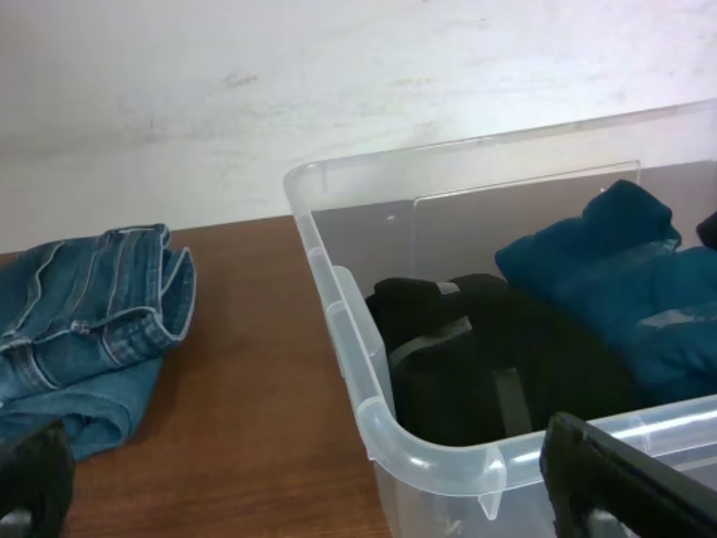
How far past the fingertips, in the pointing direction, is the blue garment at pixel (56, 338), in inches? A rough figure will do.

I'd say 8 inches.

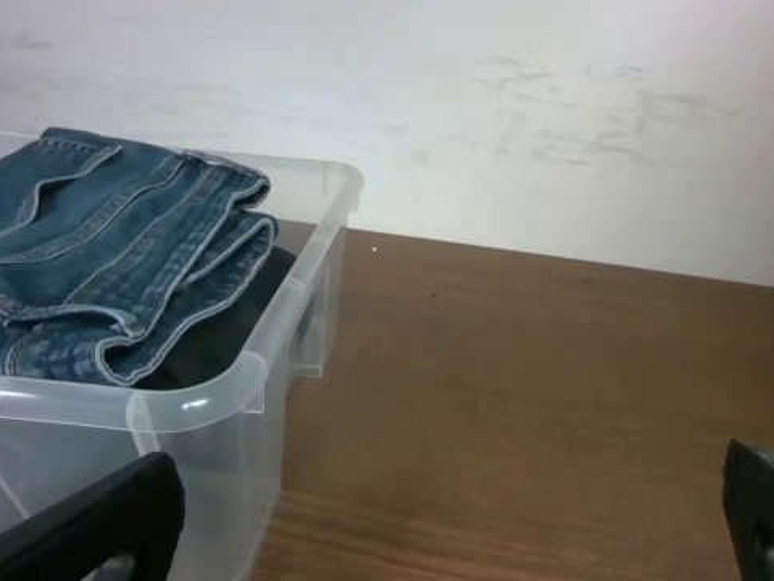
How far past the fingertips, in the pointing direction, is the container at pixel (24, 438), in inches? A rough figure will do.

I'd say 3 inches.

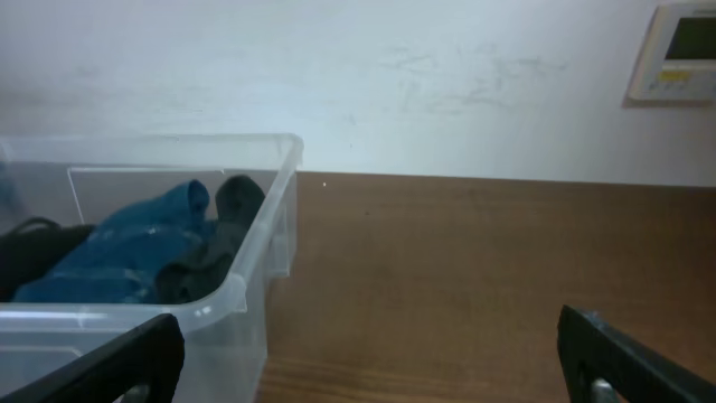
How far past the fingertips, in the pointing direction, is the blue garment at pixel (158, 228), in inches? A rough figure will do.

I'd say 10 inches.

